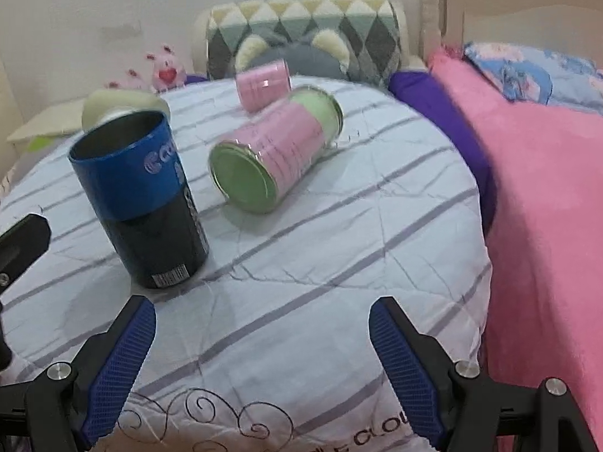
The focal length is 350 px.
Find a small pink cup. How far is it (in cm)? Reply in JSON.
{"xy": [262, 85], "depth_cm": 41.5}
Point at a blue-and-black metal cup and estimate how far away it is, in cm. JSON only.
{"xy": [128, 166], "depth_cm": 17.0}
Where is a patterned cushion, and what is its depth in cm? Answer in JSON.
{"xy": [367, 22], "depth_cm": 95.8}
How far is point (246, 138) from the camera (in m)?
0.25
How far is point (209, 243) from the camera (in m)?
0.26
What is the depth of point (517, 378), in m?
0.37
